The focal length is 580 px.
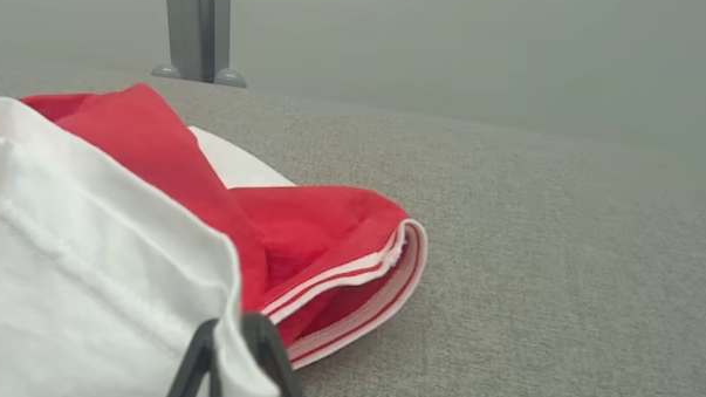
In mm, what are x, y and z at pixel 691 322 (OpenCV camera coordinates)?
(139, 53, 269)

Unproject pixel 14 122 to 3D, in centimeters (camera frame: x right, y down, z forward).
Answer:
(-8.0, -1.9, 12.8)

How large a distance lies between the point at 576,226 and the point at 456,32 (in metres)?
0.367

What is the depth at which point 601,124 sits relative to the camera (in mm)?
674

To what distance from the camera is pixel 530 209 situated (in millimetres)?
320

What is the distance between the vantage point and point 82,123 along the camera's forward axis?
203 mm

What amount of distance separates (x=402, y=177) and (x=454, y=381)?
0.135m

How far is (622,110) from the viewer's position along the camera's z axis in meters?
0.664

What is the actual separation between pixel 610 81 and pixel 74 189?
2.024 ft

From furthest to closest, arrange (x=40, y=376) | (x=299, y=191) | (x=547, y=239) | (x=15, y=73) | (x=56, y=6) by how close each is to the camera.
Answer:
(x=56, y=6) → (x=15, y=73) → (x=547, y=239) → (x=299, y=191) → (x=40, y=376)

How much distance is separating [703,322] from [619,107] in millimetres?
430

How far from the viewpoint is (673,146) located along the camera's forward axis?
680 millimetres

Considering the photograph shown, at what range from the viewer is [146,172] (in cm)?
19.4

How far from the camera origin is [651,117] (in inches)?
26.10

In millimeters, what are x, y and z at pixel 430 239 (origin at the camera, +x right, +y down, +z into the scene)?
(34, 20, 282)

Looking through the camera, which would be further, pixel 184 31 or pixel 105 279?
pixel 184 31

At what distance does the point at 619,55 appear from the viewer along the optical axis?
633 mm

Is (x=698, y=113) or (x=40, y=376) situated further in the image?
(x=698, y=113)

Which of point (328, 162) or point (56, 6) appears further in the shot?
point (56, 6)

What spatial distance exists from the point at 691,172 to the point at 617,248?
115 mm

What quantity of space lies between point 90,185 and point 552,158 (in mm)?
303

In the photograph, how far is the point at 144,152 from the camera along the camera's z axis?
198 mm

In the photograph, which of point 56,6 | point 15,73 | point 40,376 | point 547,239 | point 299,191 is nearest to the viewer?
point 40,376
